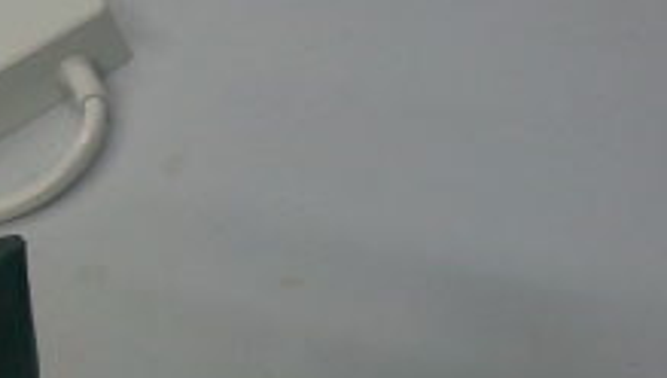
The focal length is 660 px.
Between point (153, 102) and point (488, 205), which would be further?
point (153, 102)

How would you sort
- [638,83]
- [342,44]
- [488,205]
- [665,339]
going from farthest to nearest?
[342,44]
[638,83]
[488,205]
[665,339]

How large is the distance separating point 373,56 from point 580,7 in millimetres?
73

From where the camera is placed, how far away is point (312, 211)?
19.5cm

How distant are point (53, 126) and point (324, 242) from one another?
107mm

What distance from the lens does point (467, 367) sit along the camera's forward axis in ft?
0.540

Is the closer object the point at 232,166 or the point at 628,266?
the point at 628,266

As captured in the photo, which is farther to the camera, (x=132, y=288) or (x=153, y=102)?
(x=153, y=102)

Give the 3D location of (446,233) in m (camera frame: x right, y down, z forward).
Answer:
(0.031, 0.013, 0.187)

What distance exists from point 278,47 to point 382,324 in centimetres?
11.2

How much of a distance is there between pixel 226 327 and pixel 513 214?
0.281 feet

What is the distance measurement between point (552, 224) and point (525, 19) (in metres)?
0.083

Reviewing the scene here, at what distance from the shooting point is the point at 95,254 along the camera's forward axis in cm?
19.2

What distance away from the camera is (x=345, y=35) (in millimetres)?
238

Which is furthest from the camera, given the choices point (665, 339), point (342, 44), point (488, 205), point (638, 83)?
point (342, 44)

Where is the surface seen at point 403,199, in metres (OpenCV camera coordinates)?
(0.020, 0.003, 0.195)

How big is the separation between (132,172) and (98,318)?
0.051 m

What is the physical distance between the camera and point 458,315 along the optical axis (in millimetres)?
173

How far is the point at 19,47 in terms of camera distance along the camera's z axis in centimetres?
21.1

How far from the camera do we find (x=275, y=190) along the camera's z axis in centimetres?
20.0

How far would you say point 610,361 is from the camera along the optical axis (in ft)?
0.535

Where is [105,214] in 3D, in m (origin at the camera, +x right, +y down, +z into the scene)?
(-0.071, 0.008, 0.200)

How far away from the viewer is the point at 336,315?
0.175 metres
